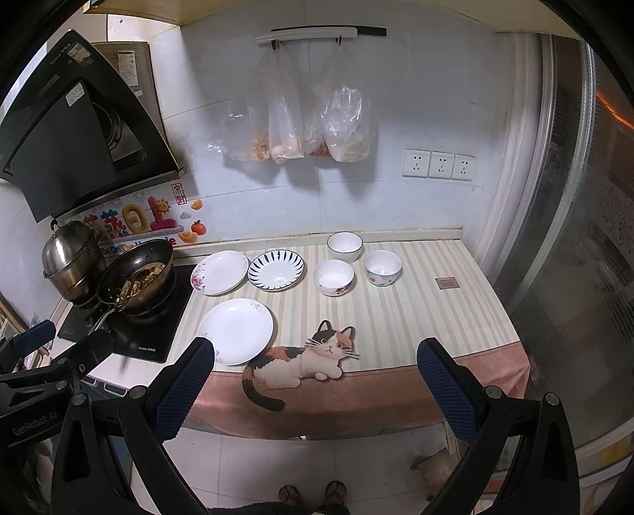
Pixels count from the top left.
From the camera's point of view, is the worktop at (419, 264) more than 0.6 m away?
yes
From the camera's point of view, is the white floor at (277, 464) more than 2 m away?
no
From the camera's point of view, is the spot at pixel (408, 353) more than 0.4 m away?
yes
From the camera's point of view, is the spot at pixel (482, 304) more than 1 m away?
no
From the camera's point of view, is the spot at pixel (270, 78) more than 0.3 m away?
yes
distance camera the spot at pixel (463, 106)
~515 mm
